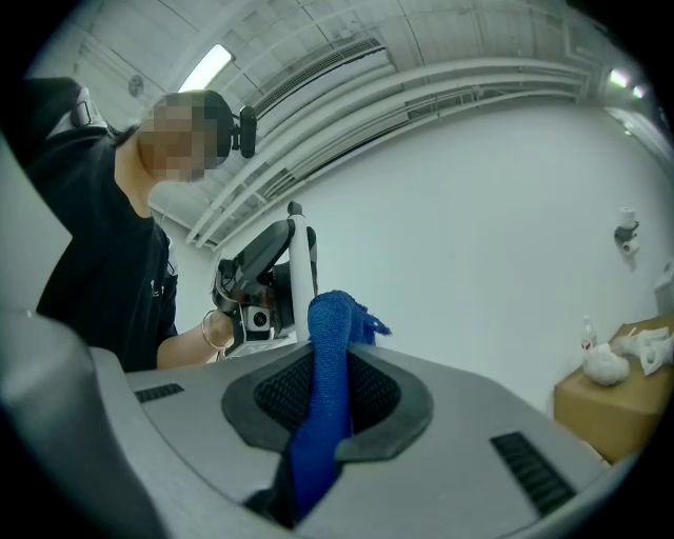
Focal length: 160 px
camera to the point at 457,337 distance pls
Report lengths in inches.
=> 20.3 inches or so.
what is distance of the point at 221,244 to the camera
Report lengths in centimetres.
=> Approximately 215.9 centimetres.
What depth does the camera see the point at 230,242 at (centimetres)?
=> Roughly 206.6 centimetres.
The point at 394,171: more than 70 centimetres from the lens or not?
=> yes
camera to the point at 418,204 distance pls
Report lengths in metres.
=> 0.844 metres.
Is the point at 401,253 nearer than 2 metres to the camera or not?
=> yes
